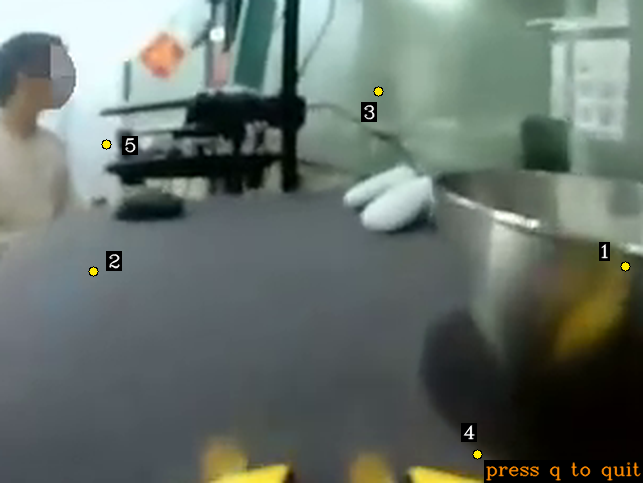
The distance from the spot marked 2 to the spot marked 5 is 146.1 in.
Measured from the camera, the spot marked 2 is 13.3 in away.
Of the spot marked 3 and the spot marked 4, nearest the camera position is the spot marked 4.
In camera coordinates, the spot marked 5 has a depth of 138.4 in.
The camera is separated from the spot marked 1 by 3.1 in.
